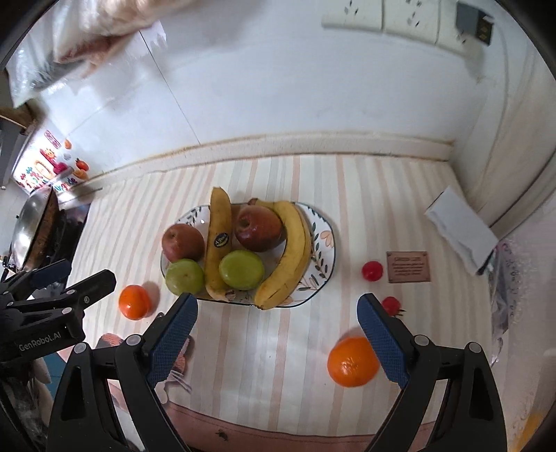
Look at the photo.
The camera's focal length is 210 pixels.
**For this photo, is the brown card @ (408,267) or the surface at (227,398) closer to the camera?**
surface at (227,398)

**How far is the patterned plate @ (325,243) located from the brown card @ (408,267)? (in mm) Roughly is fine. Leave out the unit.**
134

**please estimate depth for the folded white paper @ (460,231)
(in mm) Roughly is fine. Leave out the unit.**
262

**how far between the folded white paper @ (460,231) and the surface at (440,253)
(in mm) Roughly is fine. Leave out the unit.**
56

**Find the depth of the patterned plate @ (325,243). (in mm) Roughly is fine. Leave out the unit.**
292

**Work out how far the surface at (118,109) is from the surface at (131,296). (in mm) Roughly is fine. Leave out the unit.**
369

**Estimate the distance between the camera and the surface at (118,109). (in mm) Roughly is fine. Leave out the unit.**
293

